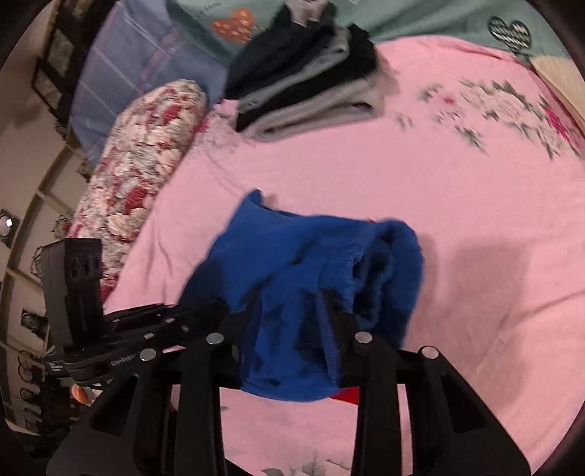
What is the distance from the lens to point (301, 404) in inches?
6.35

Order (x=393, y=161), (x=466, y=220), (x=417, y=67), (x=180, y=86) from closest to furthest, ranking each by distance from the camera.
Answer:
(x=466, y=220)
(x=393, y=161)
(x=417, y=67)
(x=180, y=86)

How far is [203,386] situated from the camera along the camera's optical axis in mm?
53

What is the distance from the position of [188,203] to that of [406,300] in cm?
44.2

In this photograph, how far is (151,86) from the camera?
0.622 metres

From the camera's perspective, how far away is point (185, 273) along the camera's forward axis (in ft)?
1.091

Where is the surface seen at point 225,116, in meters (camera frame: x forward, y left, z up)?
(0.538, 0.179, 0.335)

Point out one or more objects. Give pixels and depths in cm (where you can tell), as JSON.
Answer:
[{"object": "blue pants", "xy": [311, 286]}, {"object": "floral bolster", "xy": [139, 168], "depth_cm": 49.0}]

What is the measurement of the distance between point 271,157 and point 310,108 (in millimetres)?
110

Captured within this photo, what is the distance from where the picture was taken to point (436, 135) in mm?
238

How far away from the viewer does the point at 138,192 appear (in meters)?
0.486

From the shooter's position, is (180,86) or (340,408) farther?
(180,86)

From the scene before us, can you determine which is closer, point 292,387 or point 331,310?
point 331,310

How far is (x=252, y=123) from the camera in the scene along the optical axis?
0.362m

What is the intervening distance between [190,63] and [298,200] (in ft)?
2.120

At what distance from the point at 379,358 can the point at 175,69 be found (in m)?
0.903

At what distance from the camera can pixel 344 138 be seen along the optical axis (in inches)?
12.34

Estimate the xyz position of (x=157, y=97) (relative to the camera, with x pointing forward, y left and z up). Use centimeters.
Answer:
(52.5, 42.8, 45.6)
